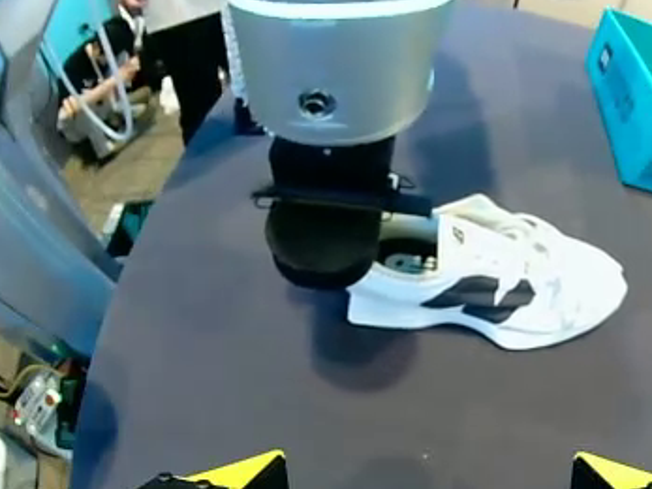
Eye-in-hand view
### Camera distance of the point at column 495, row 290 in centimetres? Roughly is fine. Write numbers in words.
thirty-one centimetres

### What distance separates the white shoe located at column 502, row 277 from the camera in centimetres? Roughly is fine. Write numbers in words.
thirty-one centimetres

### Is the point at column 408, row 281 in front of the point at column 495, row 108, as seen from the camera? Return a boolean.
true

### Can you tell how far the point at column 634, row 211 is from the camera in centimetres? Roughly is fine. Write numbers in words.
forty-one centimetres

### does the point at column 587, row 335 sit further than 20 centimetres away from the lens
Return a boolean.
true

### What distance separates the point at column 139, row 51 from the camera in centimetres? Roughly is fine. Write numbers in words.
one hundred ninety-eight centimetres

### how far the point at column 587, row 335 from the point at column 495, row 290
[centimetres] Roughly is fine. Write numbers in words.
thirteen centimetres

### is the point at column 476, row 2 closer than 30 centimetres to the camera
Return a boolean.
false

